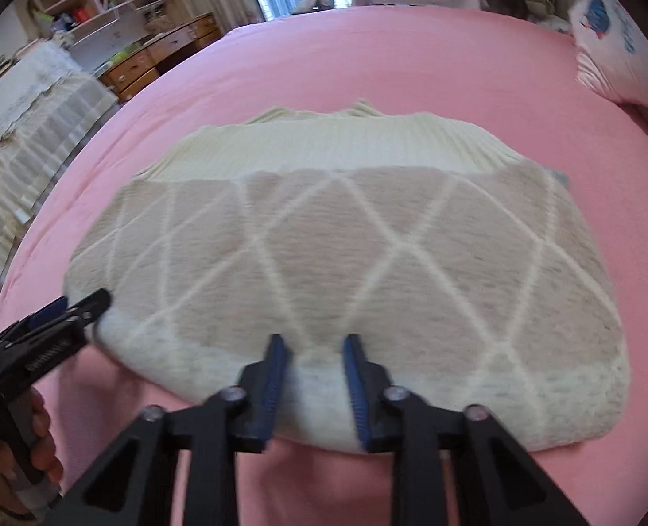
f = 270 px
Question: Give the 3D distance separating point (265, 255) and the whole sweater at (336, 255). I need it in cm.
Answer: 4.1 cm.

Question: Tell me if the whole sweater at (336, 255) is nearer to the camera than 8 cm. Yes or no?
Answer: No.

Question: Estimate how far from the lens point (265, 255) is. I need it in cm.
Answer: 15.3 cm.

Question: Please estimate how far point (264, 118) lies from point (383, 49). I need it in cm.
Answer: 29.9 cm.

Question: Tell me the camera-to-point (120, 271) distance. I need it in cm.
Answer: 17.8 cm.

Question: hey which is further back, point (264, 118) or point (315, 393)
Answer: Point (264, 118).

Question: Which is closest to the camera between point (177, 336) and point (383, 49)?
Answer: Point (177, 336).

